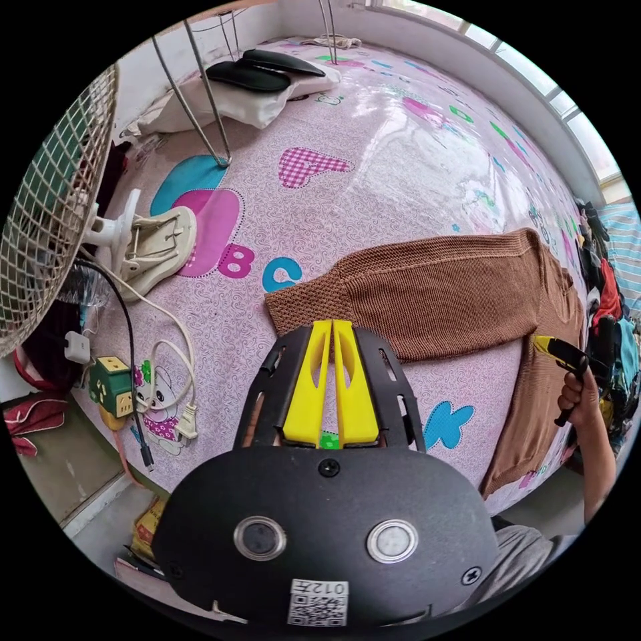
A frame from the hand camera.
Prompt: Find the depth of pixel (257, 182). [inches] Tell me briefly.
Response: 7.6 in.

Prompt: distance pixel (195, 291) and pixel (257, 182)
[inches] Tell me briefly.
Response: Best guess: 6.3 in.

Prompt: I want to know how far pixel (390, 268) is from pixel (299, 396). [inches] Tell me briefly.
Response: Estimated: 6.9 in.

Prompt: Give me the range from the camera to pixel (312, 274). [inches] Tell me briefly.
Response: That's 7.7 in.

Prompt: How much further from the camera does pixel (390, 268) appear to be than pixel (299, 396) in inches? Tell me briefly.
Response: Roughly 4.8 in farther from the camera.

